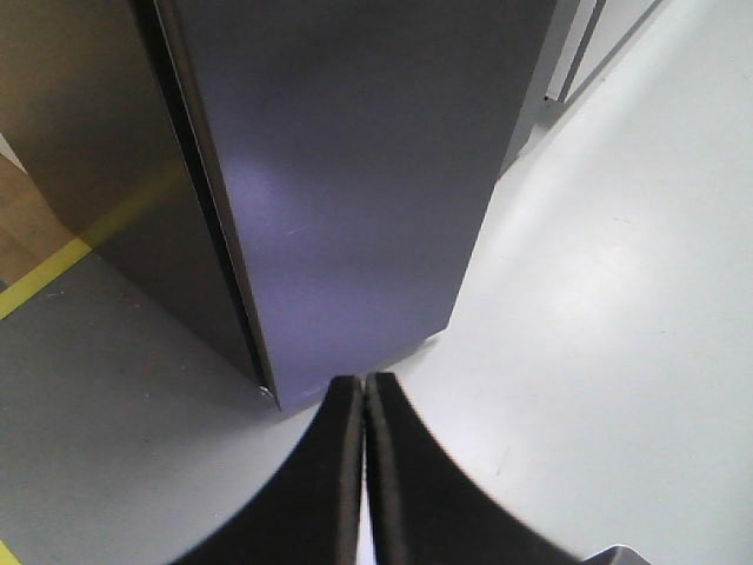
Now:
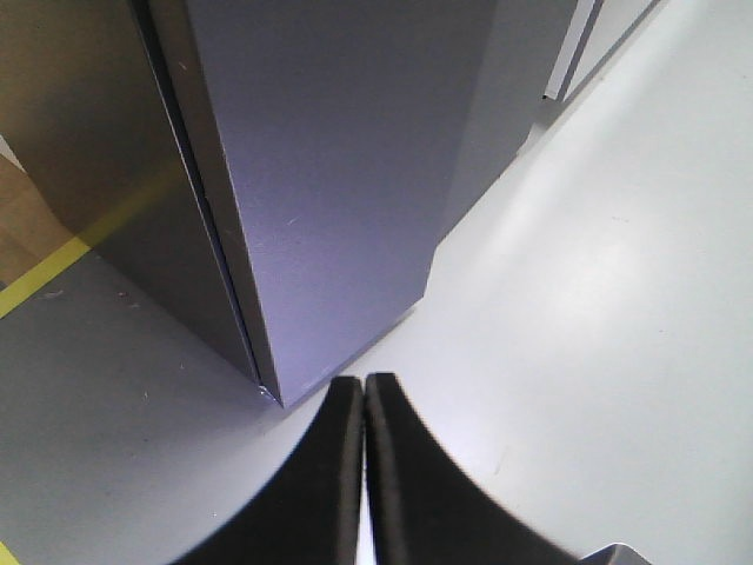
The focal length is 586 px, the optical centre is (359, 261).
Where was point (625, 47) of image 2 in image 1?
[626, 49]
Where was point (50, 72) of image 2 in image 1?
[50, 72]
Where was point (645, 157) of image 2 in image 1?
[646, 158]
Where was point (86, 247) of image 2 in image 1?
[87, 248]
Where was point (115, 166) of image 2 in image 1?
[116, 166]
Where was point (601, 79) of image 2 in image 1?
[603, 80]
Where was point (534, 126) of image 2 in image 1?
[535, 128]
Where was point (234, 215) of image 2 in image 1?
[234, 216]
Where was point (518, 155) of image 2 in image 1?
[519, 157]
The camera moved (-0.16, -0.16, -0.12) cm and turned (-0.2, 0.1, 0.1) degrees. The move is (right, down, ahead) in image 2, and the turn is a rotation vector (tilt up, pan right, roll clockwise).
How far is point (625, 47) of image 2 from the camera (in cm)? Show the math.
In image 1: (626, 49)
Lens distortion: small
Corrected for the turn = (626, 49) rotated by (0.2, -0.1, -0.1) degrees = (625, 46)
Parallax in y = 46 − 47 = -1 px, too small to triangulate
Estimated depth ≈ 164.5 cm
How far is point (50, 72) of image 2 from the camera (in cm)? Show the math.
In image 1: (50, 72)
Lens distortion: small
Corrected for the turn = (50, 72) rotated by (0.2, -0.1, -0.1) degrees = (48, 70)
Parallax in x = 48 − 50 = -2 px, too small to triangulate
Estimated depth ≈ 69.5 cm
